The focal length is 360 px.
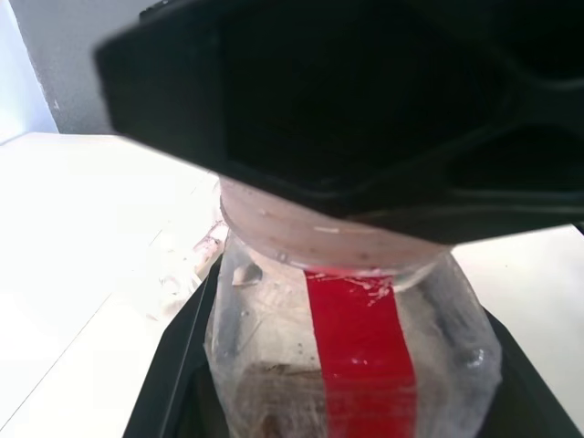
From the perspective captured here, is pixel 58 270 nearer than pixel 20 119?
Yes

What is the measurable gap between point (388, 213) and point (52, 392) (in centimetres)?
23.9

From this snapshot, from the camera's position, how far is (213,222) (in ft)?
1.150

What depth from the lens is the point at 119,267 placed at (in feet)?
0.985

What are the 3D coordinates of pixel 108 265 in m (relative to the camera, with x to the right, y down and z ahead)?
(-0.157, 0.038, 0.305)

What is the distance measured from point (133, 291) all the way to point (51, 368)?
7.1cm

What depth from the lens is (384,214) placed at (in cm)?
6.2

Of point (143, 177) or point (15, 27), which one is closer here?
point (143, 177)

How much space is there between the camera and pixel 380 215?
62 mm

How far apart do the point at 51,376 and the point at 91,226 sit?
0.176 metres

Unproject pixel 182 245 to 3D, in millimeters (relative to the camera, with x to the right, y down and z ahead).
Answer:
(-98, 23, 320)

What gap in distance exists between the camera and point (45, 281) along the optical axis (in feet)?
0.956

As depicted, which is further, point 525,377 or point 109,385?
point 109,385

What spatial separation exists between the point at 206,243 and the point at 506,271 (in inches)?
9.66

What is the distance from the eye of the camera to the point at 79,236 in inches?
13.60

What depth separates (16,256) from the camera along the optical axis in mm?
321

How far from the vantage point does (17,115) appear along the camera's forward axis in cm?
63.8
